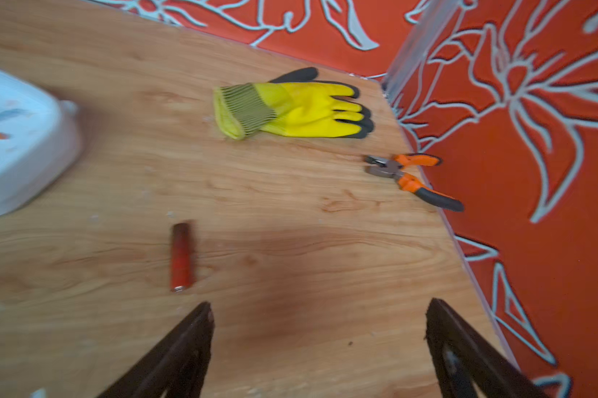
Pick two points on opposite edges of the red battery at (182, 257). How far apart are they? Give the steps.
Real size ≈ 4.9 cm
Edge pixels: (182, 222), (182, 289)
Size in pixels = 289 - 222 = 67 px
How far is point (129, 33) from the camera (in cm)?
32.6
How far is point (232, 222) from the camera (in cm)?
23.1
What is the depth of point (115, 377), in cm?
14.9
